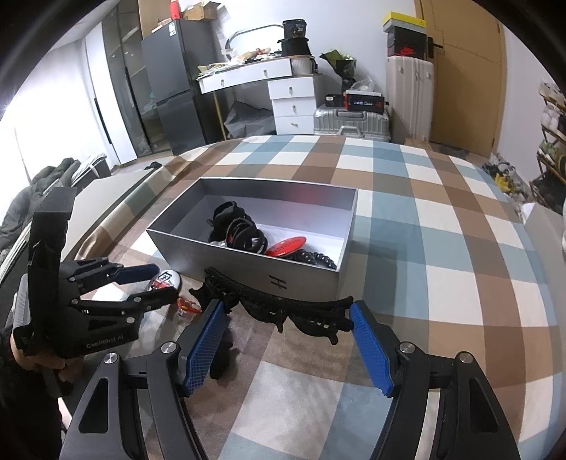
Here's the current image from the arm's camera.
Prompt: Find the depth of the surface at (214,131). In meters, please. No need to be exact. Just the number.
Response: 1.79

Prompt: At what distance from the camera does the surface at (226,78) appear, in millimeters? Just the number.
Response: 1288

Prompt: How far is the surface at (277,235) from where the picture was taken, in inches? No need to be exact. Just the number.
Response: 10

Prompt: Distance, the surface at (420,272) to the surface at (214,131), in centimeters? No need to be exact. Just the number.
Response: 213

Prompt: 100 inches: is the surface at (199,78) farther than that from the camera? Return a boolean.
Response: false

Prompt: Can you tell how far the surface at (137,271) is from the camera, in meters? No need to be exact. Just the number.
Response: 0.19

